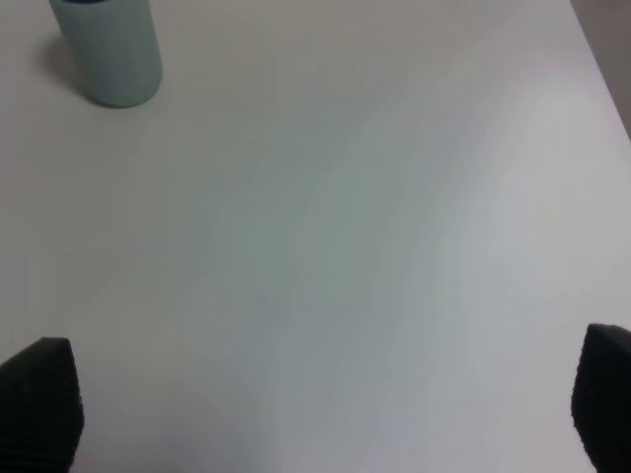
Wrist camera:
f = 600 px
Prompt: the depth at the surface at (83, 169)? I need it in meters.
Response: 0.421

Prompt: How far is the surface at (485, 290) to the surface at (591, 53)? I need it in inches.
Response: 12.2

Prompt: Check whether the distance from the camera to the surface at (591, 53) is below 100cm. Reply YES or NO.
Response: YES

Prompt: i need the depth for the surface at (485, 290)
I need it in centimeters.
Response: 37.3

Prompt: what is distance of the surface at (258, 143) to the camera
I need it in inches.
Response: 18.1

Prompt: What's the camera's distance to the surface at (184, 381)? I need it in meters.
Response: 0.326

